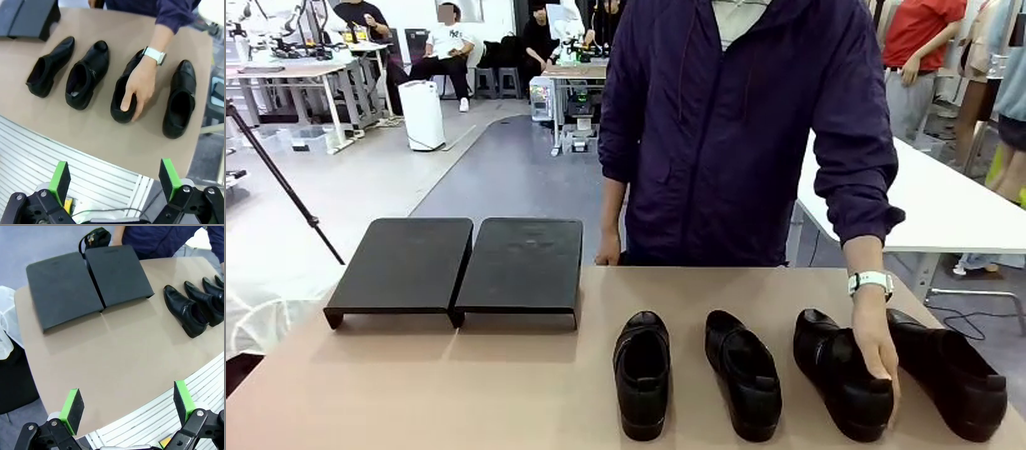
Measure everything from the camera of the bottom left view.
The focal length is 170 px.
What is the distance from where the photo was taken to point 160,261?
835 mm

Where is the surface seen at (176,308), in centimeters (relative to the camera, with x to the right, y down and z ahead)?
(26.7, -12.3, 66.2)

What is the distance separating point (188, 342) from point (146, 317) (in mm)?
207

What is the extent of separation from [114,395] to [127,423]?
0.188 metres

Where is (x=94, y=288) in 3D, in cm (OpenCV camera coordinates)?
(-6.4, -17.2, 56.9)

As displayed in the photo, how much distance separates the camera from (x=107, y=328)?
60.9 centimetres

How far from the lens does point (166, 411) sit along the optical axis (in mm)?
655

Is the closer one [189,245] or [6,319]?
[6,319]

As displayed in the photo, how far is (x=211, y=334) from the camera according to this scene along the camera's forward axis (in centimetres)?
70.3

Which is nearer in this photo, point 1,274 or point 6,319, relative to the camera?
point 6,319

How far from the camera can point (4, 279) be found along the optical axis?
1.635 m

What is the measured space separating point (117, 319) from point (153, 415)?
0.421 metres

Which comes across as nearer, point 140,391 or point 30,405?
point 140,391

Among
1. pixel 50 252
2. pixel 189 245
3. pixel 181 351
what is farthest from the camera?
pixel 50 252

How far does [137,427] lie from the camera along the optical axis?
610mm

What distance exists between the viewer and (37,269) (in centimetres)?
52.1

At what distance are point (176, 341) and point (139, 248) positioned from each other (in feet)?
1.747

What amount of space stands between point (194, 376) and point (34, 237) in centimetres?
261.5

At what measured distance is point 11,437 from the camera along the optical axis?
3.474 feet

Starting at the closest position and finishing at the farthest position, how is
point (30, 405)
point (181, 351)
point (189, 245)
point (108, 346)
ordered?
point (108, 346) → point (181, 351) → point (189, 245) → point (30, 405)

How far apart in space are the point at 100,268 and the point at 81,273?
0.075m

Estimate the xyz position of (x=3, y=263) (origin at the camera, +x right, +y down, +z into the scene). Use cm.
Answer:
(-142.5, -94.9, 172.2)

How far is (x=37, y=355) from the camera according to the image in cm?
52.2
